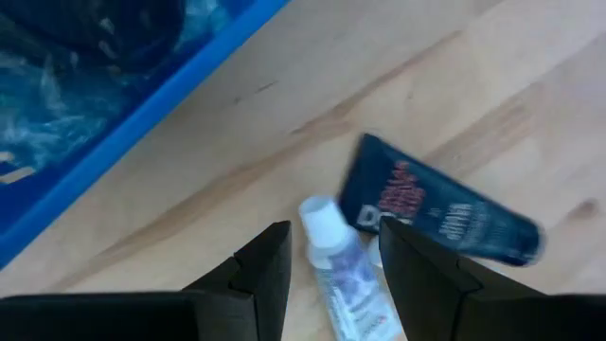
Is the dark tube @ (445, 213) positioned to the left or right of the gripper in this frame? Tell me briefly. Right, as far as I can tell.
How far forward along the gripper's axis does the dark tube @ (445, 213) sit relative to the gripper's fingertips? Tell me briefly. 3.4 cm from the fingertips.
